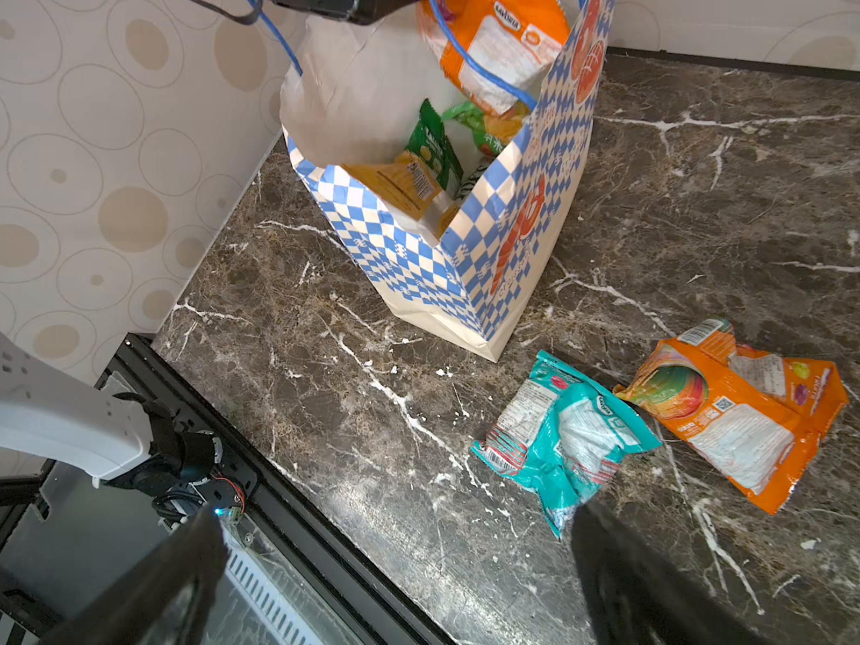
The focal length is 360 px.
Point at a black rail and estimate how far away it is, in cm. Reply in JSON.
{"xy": [307, 508], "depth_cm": 46.4}
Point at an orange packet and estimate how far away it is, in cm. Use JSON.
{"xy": [733, 413], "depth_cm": 30.6}
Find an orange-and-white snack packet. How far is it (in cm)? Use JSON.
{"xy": [494, 44], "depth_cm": 26.4}
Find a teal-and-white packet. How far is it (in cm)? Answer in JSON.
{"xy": [566, 441], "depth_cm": 35.7}
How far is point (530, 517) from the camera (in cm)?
37.9
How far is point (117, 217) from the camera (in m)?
0.595
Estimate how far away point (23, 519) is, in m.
0.625
